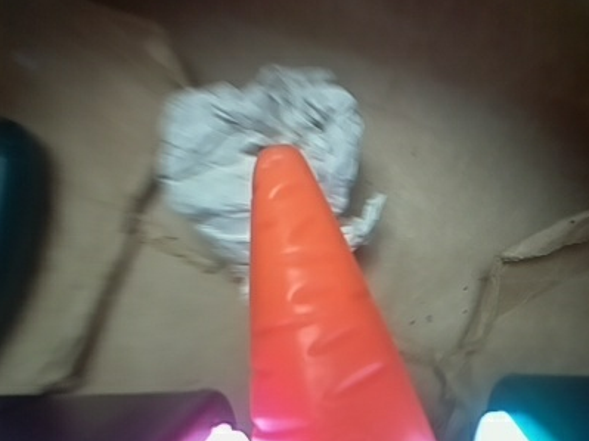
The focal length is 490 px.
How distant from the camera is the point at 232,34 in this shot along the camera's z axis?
5.56 inches

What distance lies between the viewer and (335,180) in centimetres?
10.4

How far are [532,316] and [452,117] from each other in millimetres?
58

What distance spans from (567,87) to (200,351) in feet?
0.393

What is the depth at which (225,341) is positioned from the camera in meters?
0.132

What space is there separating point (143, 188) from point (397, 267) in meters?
0.073

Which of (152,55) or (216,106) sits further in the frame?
(152,55)

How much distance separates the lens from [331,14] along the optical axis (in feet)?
0.443

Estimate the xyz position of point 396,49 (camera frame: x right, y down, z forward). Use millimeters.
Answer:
(28, -47, 134)

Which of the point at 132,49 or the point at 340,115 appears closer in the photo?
the point at 340,115

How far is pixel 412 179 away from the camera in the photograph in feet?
0.433

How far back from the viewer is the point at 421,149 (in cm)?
13.3

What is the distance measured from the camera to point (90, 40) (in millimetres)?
145

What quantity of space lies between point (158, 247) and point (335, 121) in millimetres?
63

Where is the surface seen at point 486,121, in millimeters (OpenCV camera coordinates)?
(52, -28, 131)

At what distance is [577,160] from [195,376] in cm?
12.0

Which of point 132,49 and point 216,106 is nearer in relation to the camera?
point 216,106

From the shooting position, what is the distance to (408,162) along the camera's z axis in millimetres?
133

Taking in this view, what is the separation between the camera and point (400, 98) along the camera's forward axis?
0.135 m

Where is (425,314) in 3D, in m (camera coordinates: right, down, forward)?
(0.035, 0.025, 0.126)

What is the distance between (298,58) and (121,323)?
8.9cm
